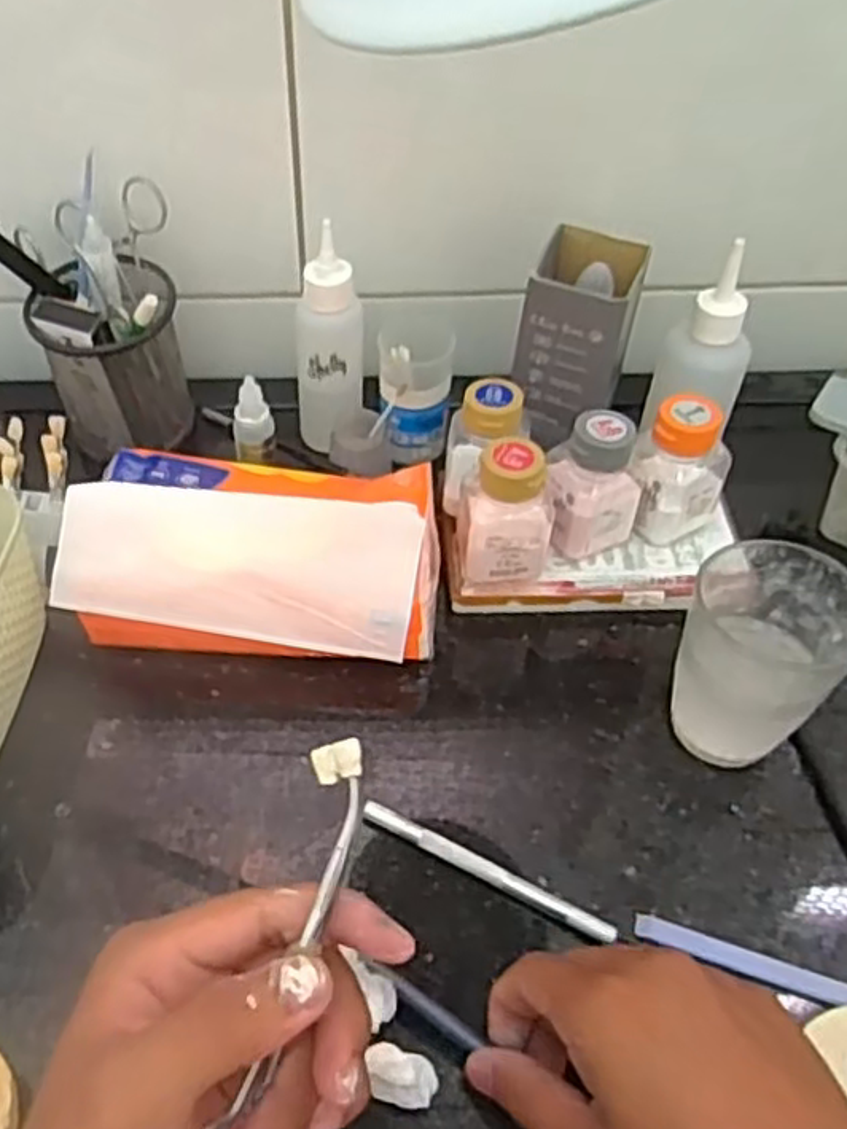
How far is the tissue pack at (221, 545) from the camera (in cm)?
49.4
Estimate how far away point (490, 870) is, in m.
0.407
